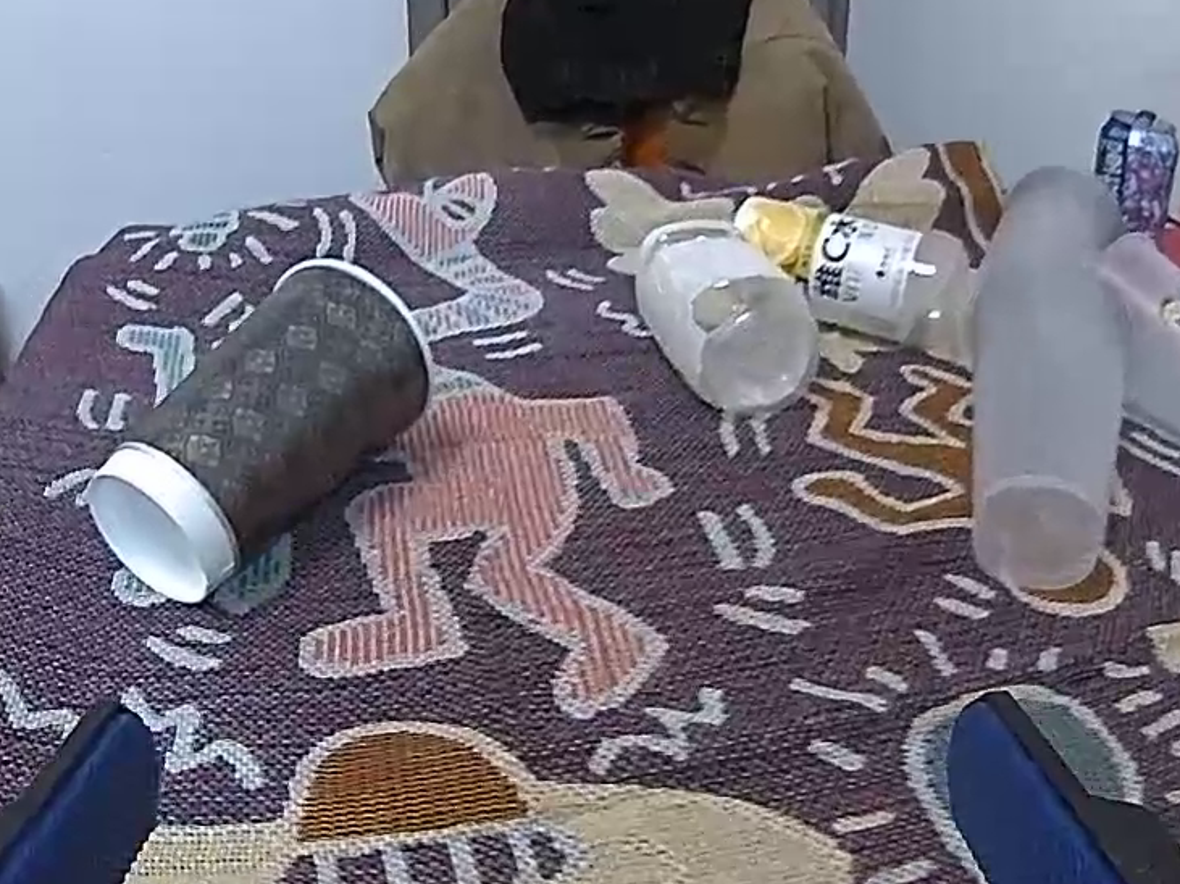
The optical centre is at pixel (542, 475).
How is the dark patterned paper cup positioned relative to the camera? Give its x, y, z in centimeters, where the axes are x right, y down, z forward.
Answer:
(-8.7, -1.8, 37.0)
